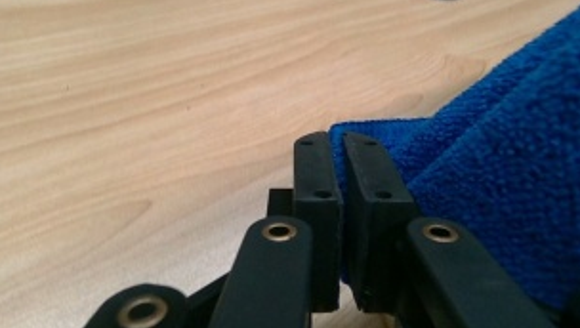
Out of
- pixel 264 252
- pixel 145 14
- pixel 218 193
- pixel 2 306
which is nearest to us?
pixel 264 252

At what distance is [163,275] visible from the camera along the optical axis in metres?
0.16

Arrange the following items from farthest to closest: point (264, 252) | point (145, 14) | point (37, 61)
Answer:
point (145, 14)
point (37, 61)
point (264, 252)

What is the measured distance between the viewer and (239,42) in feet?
0.82

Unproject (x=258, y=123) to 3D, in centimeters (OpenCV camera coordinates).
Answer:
(-1.6, -2.1, 21.4)

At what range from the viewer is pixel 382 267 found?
0.08 m

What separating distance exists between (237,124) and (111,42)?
0.09 metres

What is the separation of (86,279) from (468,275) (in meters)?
0.14

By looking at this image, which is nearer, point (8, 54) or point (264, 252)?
point (264, 252)

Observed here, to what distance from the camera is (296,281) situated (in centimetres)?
6.1

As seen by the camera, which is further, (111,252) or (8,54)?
(8,54)

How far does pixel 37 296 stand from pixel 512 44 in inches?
12.47

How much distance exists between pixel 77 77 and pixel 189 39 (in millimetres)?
66

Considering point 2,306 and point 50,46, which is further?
point 50,46

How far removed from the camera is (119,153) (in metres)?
0.19

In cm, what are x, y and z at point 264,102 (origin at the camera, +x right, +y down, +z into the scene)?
(-1.4, -3.4, 22.3)

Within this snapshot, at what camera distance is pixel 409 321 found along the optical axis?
0.248 feet

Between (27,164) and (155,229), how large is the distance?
6.5 cm

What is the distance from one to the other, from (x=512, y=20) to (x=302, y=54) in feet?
0.60

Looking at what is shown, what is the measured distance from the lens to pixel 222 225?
0.18 metres

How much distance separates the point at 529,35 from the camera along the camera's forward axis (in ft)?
1.00

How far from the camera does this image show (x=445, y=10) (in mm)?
308

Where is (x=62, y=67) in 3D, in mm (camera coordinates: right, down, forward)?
(-120, -51, 216)
